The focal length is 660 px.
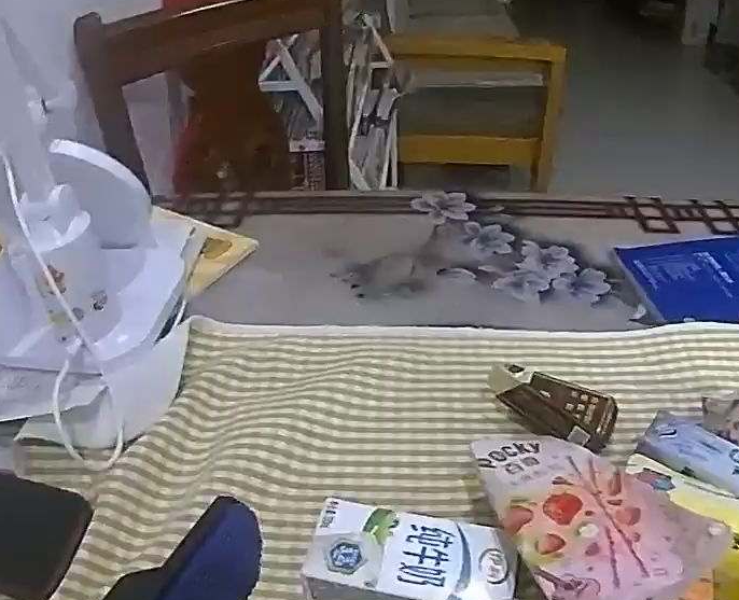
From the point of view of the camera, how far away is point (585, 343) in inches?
19.97

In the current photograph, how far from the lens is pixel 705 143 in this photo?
108.41 inches

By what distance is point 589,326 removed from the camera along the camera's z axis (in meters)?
0.53

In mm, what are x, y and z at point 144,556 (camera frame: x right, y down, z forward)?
(-140, 147, 359)

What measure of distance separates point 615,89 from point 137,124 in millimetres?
3098

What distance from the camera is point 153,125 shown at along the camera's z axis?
2.865 feet

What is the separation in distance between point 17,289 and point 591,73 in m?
3.65

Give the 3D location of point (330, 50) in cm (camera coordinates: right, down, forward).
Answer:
(-7.3, -37.8, 96.5)

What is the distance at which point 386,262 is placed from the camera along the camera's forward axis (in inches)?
24.42

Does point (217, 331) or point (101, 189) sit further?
point (217, 331)

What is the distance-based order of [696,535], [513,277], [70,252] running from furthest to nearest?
[513,277]
[70,252]
[696,535]

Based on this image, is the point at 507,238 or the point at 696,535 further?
the point at 507,238

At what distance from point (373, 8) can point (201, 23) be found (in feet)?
3.83

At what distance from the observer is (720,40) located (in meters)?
4.08

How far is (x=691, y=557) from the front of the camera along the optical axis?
0.780ft

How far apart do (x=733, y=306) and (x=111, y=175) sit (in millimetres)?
533

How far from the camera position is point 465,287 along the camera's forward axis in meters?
0.58

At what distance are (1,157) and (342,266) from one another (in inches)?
12.67

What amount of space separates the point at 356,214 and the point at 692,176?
2.25 m

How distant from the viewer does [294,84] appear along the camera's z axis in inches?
41.77

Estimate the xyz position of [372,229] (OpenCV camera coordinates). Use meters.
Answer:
(0.002, -0.070, 0.669)

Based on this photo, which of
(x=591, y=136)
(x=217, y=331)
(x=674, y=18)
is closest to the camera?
(x=217, y=331)

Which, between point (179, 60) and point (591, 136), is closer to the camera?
point (179, 60)
